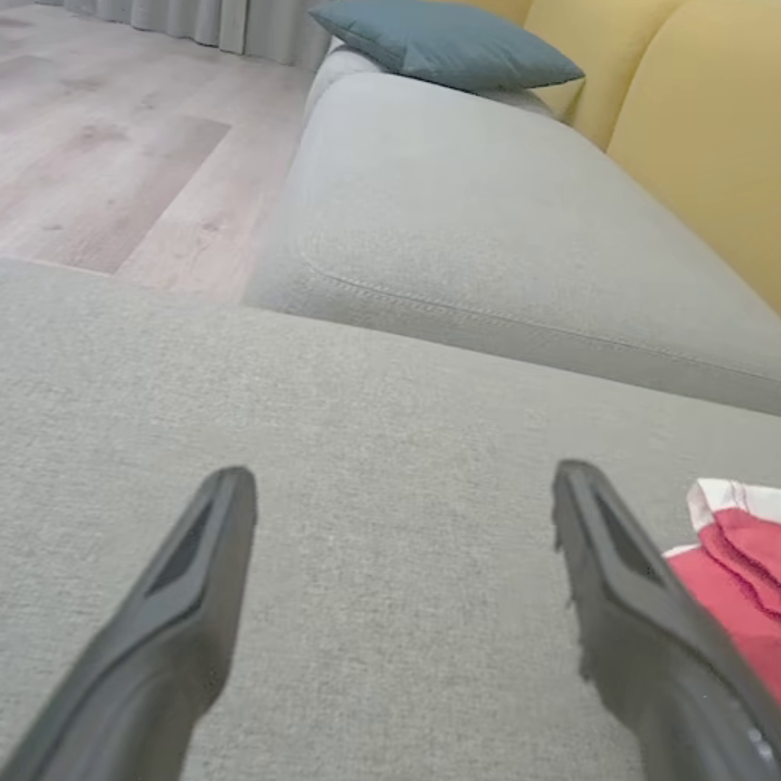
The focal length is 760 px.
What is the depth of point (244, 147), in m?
2.123
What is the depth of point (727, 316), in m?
0.740
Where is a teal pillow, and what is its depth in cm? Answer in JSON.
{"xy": [443, 42], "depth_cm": 161.1}
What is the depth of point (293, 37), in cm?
353.3
